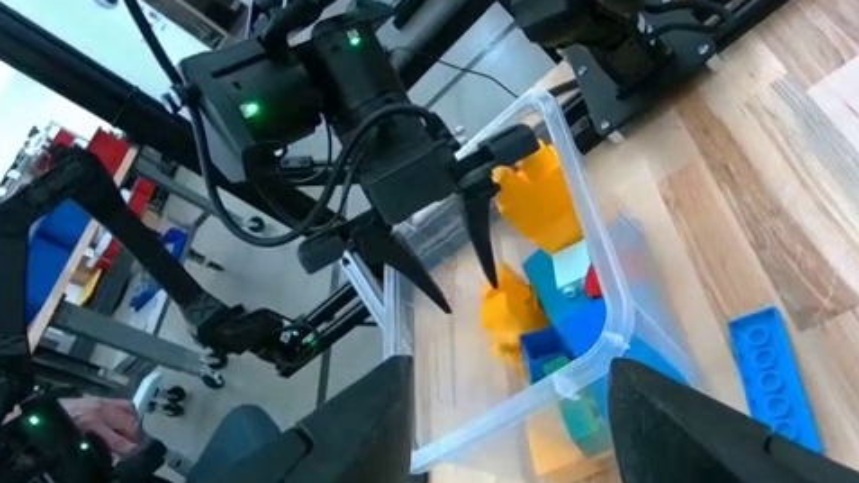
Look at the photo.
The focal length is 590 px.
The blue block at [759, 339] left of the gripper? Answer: No
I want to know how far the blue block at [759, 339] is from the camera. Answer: ~38.0 centimeters
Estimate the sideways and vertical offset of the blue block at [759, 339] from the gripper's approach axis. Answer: 18.6 centimeters to the right, 11.4 centimeters down
